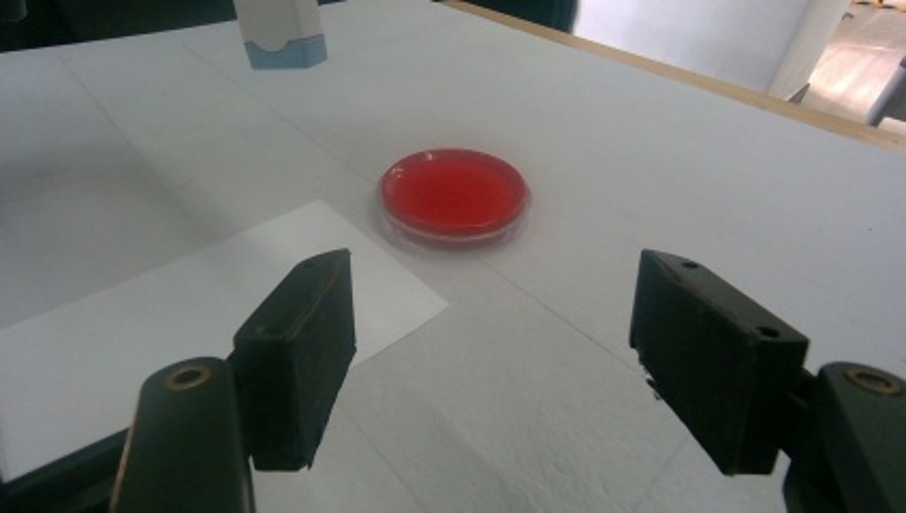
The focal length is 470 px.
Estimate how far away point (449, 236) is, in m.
0.215
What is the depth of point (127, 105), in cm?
33.1
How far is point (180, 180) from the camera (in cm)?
26.4
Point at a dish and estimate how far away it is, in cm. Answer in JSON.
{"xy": [456, 195], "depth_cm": 23.9}
